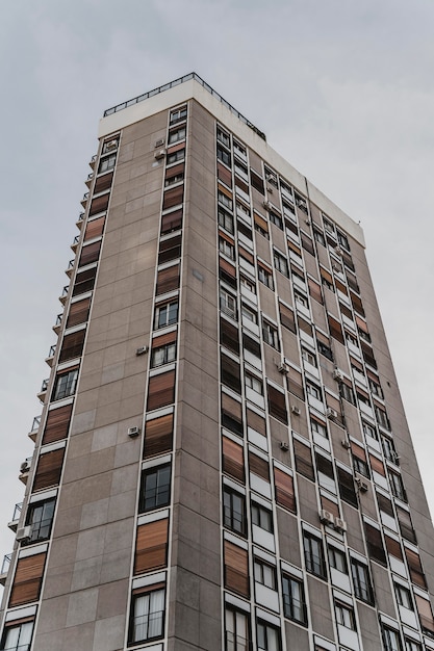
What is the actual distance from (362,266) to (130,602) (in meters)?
40.7

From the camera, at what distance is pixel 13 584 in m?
33.7

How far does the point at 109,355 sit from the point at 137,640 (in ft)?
49.6

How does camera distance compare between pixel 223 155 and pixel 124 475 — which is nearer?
pixel 124 475

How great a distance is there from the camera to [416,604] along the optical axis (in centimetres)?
4256

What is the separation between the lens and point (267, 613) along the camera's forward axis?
109 ft

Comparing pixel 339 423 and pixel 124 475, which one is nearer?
pixel 124 475

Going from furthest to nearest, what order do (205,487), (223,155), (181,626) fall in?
(223,155) → (205,487) → (181,626)

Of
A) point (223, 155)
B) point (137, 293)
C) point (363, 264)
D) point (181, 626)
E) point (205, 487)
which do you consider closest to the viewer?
point (181, 626)

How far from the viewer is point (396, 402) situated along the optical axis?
182 feet

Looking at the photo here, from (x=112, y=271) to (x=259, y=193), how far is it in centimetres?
1540

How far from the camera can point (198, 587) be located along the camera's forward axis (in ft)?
101

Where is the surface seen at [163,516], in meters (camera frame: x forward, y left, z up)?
(32.31, 2.04, -7.34)

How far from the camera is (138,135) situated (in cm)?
5581

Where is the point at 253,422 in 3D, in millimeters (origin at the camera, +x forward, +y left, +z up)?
(40062, -1737, -4640)

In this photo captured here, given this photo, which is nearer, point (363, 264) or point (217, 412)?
point (217, 412)

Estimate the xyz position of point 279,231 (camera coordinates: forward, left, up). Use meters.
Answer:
(56.16, -4.17, 6.29)

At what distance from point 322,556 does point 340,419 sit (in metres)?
11.1

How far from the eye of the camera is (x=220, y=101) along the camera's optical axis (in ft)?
195

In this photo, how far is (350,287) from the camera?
200 feet

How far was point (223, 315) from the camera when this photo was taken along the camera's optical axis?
142 feet

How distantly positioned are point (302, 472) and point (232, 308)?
9.53 meters

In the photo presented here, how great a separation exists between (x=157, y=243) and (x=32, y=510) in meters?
16.2
